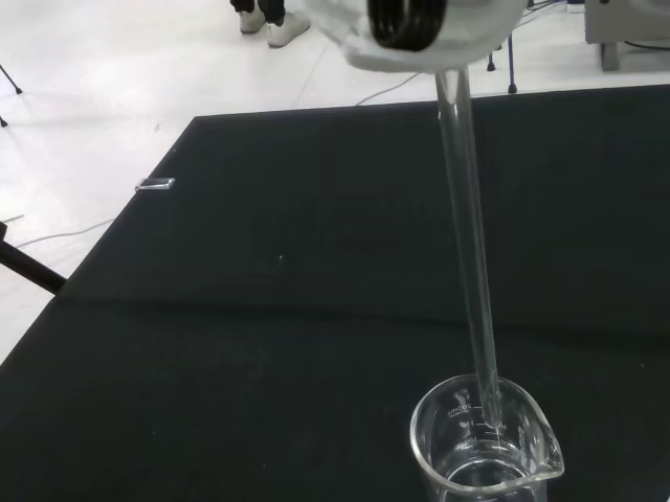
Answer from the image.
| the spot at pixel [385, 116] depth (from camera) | 76.3 centimeters |
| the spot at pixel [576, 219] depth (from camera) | 56.3 centimeters |
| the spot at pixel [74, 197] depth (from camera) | 226.6 centimeters |
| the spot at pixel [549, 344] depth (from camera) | 47.1 centimeters |
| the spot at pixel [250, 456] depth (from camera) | 45.4 centimeters |
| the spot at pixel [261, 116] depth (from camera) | 83.0 centimeters |
